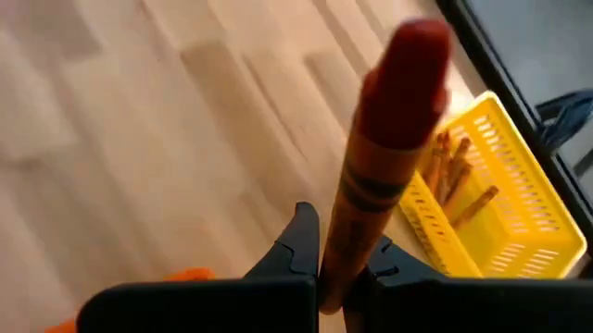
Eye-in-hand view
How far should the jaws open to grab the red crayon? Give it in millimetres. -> about 10 millimetres
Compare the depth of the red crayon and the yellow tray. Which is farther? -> the yellow tray
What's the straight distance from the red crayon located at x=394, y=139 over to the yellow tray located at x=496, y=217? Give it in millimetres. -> about 308 millimetres
